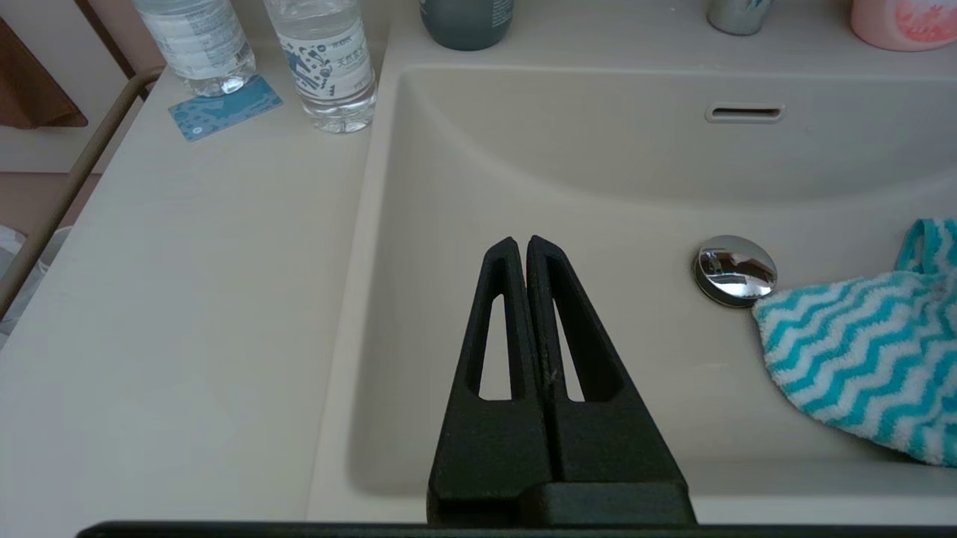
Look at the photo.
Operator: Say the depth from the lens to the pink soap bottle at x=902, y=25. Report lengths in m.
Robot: 0.382 m
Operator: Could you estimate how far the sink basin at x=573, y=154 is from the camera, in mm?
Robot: 438 mm
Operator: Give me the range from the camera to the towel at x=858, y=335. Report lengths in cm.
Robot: 36.9 cm
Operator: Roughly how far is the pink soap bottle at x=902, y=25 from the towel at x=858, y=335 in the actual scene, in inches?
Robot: 9.9 in
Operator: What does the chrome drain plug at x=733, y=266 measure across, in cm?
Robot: 6.8 cm
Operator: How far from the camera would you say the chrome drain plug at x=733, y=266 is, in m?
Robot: 0.420 m
